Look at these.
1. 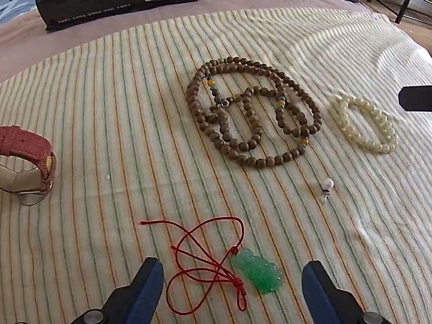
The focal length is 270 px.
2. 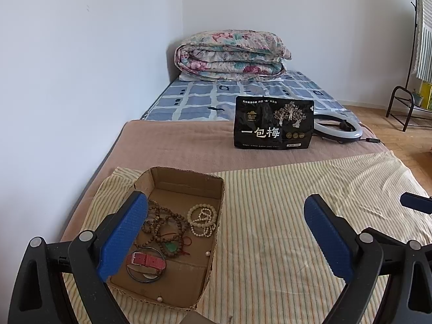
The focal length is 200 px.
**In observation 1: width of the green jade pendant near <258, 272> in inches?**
0.6

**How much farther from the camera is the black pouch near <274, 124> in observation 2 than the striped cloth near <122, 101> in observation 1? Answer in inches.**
14.3

